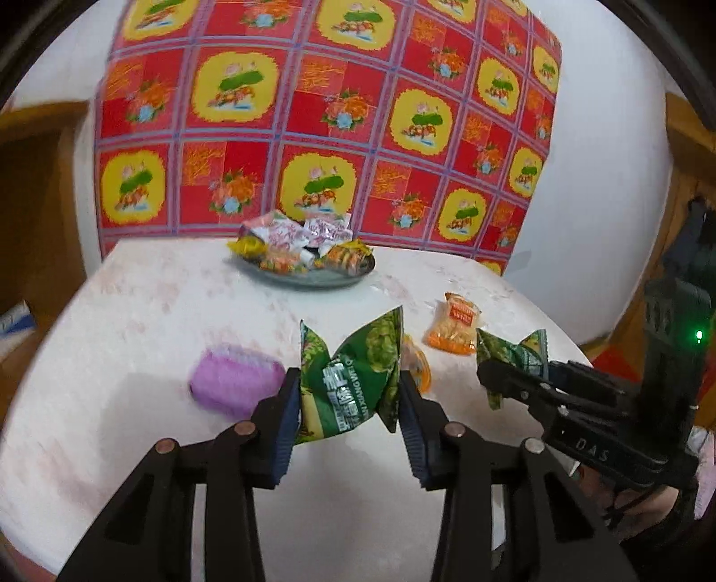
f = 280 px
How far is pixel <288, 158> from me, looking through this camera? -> 34.7 cm
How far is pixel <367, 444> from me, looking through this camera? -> 15.1 cm
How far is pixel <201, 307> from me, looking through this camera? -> 22.5 cm
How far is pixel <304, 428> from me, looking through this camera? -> 10.5 cm
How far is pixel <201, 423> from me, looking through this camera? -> 13.5 cm
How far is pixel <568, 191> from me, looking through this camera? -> 52.8 cm
